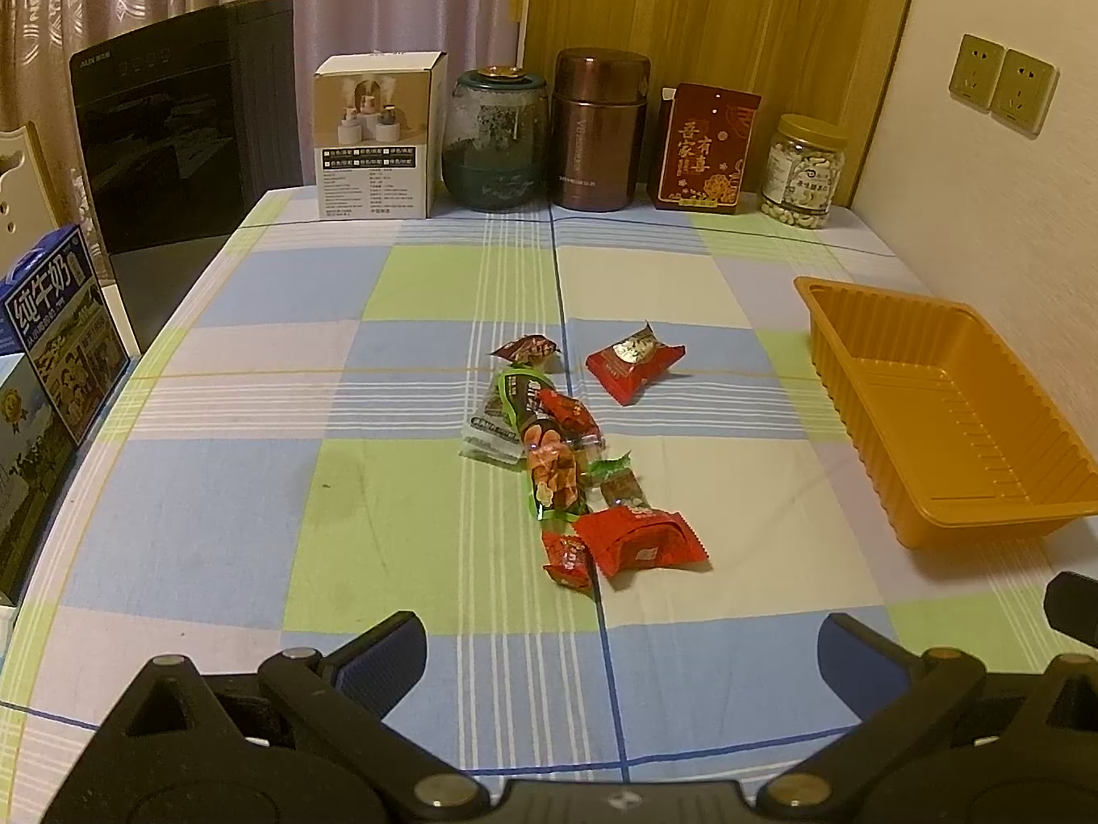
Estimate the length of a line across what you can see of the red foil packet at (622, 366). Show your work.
Actual span ≈ 5.3 cm
Opposite edges: (603, 384), (656, 338)
Span in pixels = √((656 − 603)² + (384 − 338)²) = 70 px
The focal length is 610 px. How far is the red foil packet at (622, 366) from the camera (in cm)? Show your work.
Depth = focal length × actual span / span in pixels = 610 × 5.3 / 70 = 46.2 cm
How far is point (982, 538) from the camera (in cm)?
36.6
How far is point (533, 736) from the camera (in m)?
0.271
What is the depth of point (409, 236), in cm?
59.4
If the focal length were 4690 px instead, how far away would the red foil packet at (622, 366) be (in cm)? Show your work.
Depth = focal length × actual span / span in pixels = 4690 × 5.3 / 70 = 355.1 cm
